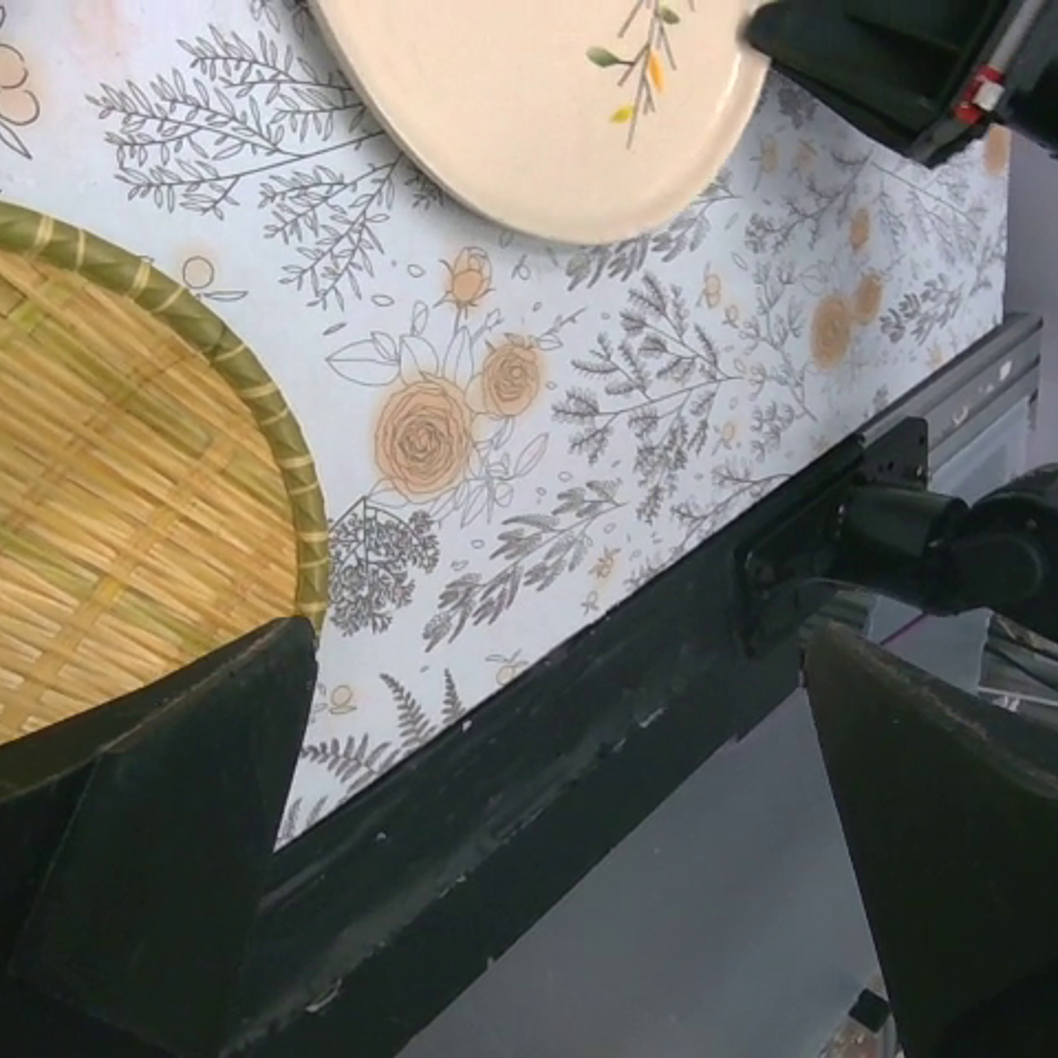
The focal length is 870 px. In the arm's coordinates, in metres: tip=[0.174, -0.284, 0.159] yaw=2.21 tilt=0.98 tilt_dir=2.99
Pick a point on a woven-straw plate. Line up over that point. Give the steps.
Woven-straw plate: pixel (102, 505)
Where the gripper would land: (227, 523)
Gap right in the image ≈ -0.028 m
Gap up in the image ≈ 0.009 m
Image right, in the arm's axes = (cos(yaw), sin(yaw)) = (cos(2.21), sin(2.21)) = (-0.597, 0.803)
Image up, in the arm's axes = (-sin(yaw), cos(yaw)) = (-0.803, -0.597)
Move = gap right * image right + gap up * image up = -0.028 * (-0.597, 0.803) + 0.009 * (-0.803, -0.597) = (0.009, -0.028) m
New position = tip + move = (0.174, -0.284) + (0.009, -0.028) = (0.183, -0.312) m
Length of the move = sqrt(0.009^2 + (-0.028)^2) = 0.029 m
Lined up already (within 0.02 m)? 0.029 >= 0.02, so no
